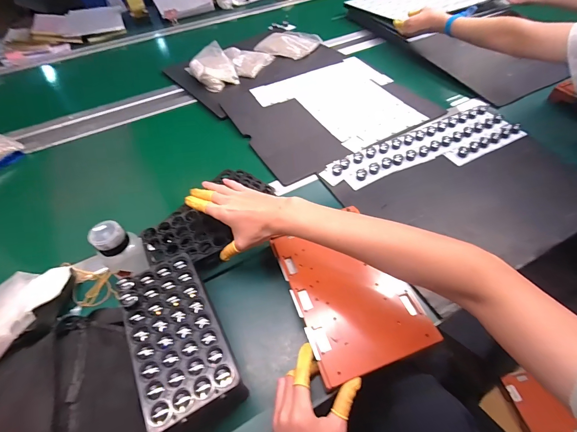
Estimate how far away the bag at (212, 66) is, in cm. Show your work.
Edge pixels: (209, 44), (238, 84)
Actual size ≈ 15.0 cm
Apparent size = √((238 - 209)² + (84 - 44)²) = 49 px
Focal length ≈ 300 px
Depth = focal length × actual size / apparent size = 300 × 15.0 / 49 = 91.8 cm
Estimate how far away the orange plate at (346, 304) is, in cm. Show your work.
Edge pixels: (279, 237), (344, 383)
Actual size ≈ 24.0 cm
Apparent size = √((344 - 279)² + (383 - 237)²) = 160 px
Depth = focal length × actual size / apparent size = 300 × 24.0 / 160 = 45.0 cm
